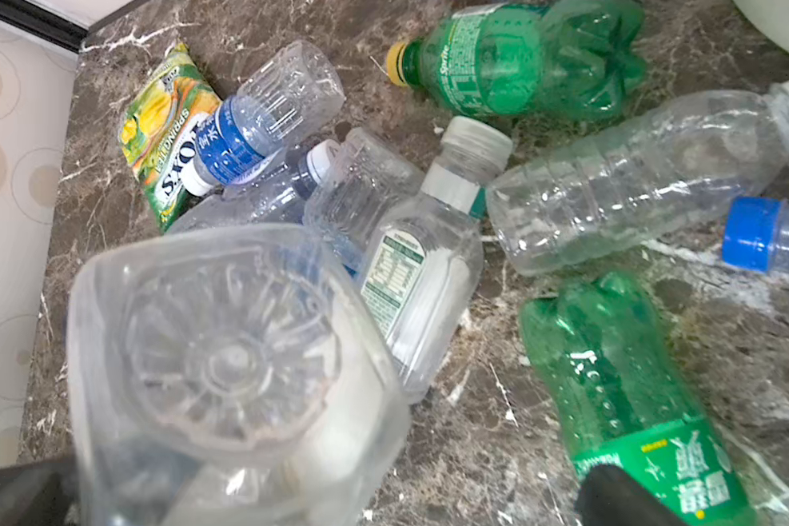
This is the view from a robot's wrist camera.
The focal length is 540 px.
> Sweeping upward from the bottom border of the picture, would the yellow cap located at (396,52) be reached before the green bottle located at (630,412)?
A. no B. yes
A.
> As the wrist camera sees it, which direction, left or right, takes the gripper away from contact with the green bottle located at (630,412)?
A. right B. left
B.
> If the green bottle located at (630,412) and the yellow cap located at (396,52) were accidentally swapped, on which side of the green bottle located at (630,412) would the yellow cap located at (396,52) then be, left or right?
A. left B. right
B.
